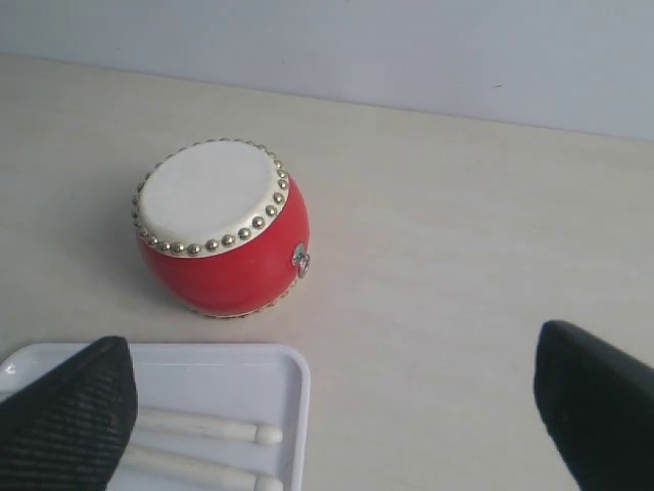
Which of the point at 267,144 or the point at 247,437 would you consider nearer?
the point at 247,437

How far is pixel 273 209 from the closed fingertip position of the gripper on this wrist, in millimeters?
263

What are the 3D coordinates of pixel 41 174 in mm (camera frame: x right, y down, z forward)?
(-334, -59, 597)

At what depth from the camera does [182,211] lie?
1.232 ft

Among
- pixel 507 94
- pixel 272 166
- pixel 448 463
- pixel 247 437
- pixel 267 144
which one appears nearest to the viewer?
pixel 448 463

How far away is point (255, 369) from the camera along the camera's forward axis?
40.0 cm

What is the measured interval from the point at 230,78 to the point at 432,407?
1.606 ft

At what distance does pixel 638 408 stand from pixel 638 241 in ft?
1.37

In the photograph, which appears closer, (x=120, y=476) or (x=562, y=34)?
(x=120, y=476)

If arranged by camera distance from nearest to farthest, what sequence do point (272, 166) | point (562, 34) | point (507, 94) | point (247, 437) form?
point (247, 437)
point (272, 166)
point (562, 34)
point (507, 94)

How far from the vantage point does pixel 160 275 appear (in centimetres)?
39.3

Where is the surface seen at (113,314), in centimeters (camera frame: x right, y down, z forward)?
(-18.9, 8.0, 45.3)

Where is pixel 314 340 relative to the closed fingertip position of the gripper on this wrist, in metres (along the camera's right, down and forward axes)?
(-0.011, 0.061, 0.293)

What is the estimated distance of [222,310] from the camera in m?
0.41

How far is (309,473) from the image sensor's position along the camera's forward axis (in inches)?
13.69

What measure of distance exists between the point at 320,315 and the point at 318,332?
0.02 m

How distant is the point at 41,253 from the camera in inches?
20.19

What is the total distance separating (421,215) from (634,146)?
232mm

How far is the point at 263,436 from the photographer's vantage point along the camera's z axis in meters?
0.36

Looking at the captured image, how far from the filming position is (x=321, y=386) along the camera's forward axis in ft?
1.27

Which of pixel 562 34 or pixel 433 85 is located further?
pixel 433 85

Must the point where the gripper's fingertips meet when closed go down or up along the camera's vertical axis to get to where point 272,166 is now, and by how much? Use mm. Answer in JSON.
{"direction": "up", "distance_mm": 80}

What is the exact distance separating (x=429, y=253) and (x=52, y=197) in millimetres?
418

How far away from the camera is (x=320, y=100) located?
2.068ft

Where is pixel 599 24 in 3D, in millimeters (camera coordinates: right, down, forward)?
(244, -179, 453)

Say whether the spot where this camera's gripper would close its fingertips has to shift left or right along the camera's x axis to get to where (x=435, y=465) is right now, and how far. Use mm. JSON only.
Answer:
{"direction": "right", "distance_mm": 73}

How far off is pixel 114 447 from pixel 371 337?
12.32 inches
